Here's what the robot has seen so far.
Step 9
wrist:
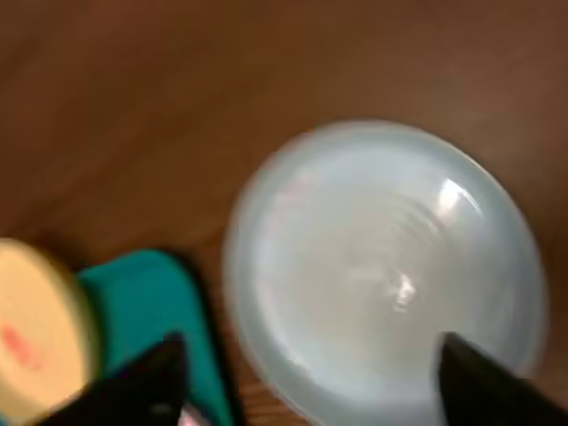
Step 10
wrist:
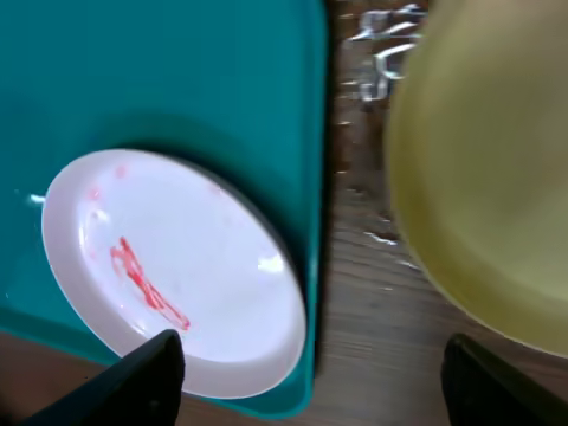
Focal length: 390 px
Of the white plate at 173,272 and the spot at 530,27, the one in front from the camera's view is the spot at 530,27.
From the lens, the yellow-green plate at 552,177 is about 6.3 in away.
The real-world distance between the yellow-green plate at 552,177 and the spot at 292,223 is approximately 5.0 in.
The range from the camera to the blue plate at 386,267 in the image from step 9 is 9.3 in.
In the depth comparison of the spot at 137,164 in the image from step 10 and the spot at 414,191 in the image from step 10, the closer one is the spot at 414,191 in the image from step 10.
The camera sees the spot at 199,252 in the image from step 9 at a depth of 12.2 in.
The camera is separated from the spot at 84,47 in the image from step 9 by 14.4 in.
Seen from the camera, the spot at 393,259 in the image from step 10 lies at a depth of 8.1 in.
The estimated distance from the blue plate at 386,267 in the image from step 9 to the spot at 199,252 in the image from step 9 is 5.9 in.
